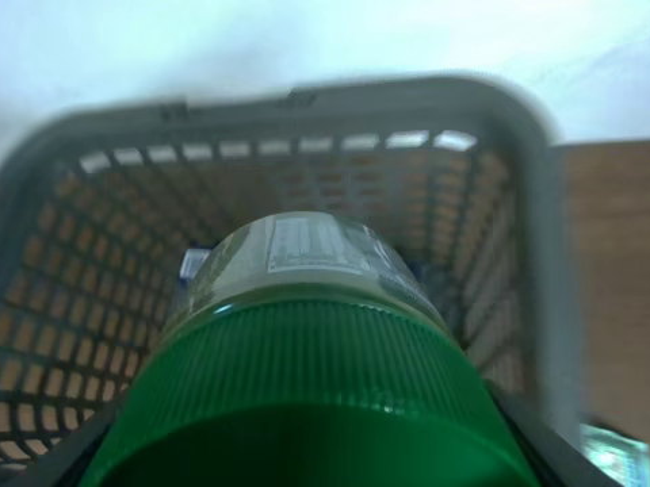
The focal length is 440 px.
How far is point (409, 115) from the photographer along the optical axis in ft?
1.03

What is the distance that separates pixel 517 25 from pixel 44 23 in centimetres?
51.0

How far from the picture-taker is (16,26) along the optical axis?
1.601ft

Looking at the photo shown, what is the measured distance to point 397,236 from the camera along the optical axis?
47.3cm

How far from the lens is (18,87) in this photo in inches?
22.86

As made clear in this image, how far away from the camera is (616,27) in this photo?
0.42m

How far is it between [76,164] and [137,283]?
6.36 inches

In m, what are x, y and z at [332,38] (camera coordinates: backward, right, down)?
(-0.466, 0.008, -0.218)

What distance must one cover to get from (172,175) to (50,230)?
0.399 ft

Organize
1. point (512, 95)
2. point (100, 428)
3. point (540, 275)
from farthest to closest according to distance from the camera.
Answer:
1. point (512, 95)
2. point (540, 275)
3. point (100, 428)

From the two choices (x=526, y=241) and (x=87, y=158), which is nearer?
(x=526, y=241)

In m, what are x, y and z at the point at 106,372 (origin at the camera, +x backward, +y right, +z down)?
(-0.457, -0.231, 0.137)

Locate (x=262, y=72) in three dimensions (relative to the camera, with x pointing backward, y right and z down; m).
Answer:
(-0.516, -0.075, -0.202)

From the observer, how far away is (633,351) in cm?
45.3

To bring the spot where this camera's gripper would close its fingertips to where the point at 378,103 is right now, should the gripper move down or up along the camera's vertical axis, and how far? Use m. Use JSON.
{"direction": "up", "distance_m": 0.134}

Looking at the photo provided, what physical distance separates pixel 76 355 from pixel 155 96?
0.34m

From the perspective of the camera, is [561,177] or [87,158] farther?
[87,158]

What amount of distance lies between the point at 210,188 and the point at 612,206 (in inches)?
18.19

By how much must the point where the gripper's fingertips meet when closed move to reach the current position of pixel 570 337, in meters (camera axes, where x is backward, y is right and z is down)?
(-0.119, 0.121, 0.011)

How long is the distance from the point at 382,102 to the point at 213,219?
261mm

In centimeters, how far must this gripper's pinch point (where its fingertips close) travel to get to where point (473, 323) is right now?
35.3

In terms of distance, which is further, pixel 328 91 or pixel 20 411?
pixel 20 411

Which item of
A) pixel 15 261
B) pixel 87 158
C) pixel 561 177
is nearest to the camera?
pixel 561 177

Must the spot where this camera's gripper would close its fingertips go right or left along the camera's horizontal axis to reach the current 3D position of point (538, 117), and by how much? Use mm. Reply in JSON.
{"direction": "right", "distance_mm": 133}

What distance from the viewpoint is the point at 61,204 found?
40.7 cm

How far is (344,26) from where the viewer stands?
1.480ft

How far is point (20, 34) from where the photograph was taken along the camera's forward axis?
499 mm
